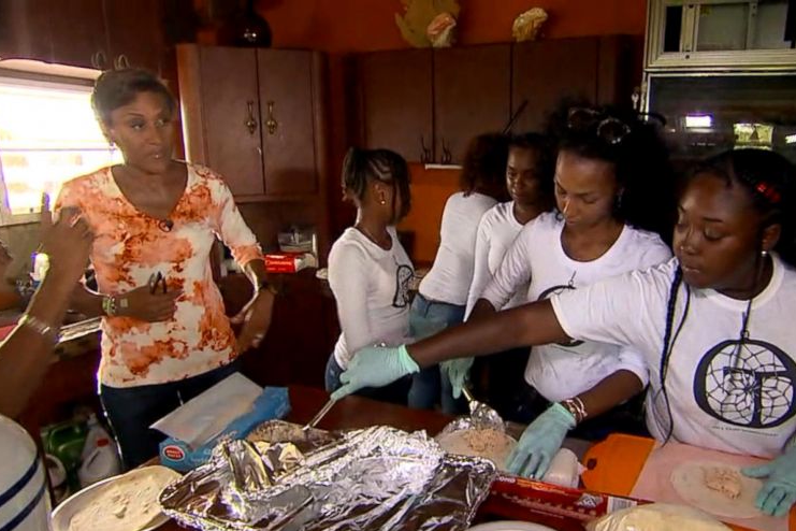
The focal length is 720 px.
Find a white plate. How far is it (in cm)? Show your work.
Position in the image: (83, 501)
Edges: (53, 529), (178, 475)
Apparent size = sqrt((178 - 53)**2 + (529 - 475)**2) = 136 px
Real size ~ 20.7 cm
Depth = focal length * real size / apparent size = 720 * 20.7 / 136 = 109.6 cm
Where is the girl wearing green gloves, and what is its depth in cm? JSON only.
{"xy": [699, 334], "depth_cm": 132.5}
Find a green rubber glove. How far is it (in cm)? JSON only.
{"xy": [790, 478], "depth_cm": 111.5}
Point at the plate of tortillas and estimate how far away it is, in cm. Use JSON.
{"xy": [113, 510], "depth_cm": 110.7}
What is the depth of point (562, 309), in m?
1.443
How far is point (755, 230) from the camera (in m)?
1.240
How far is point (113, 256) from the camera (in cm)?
157.4
